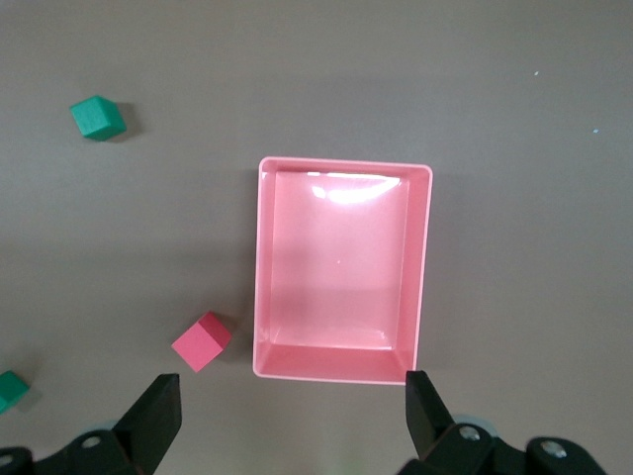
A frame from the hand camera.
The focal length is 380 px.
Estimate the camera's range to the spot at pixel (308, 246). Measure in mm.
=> 637 mm
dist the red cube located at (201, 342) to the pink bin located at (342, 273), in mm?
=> 252 mm
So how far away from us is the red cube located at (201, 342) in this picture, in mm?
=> 601 mm
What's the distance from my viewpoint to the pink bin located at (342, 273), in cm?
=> 64.1 cm
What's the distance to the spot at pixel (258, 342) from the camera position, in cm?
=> 57.5 cm
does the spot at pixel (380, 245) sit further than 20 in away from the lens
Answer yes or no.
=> Yes
